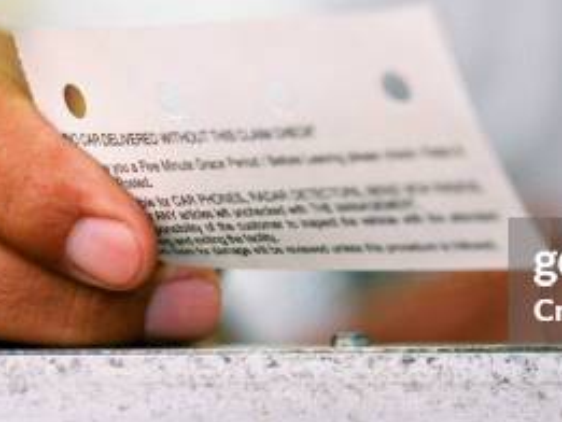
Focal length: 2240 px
Not the length, the width: how wide is the white paper ticket? A rough figure will do. Don't use digits.
Five centimetres
The white paper ticket, length end to end? A rough figure will do. Don't use digits.
Ten centimetres
i need the depth for the white paper ticket
A rough figure will do. Don't use digits.
Forty-six centimetres
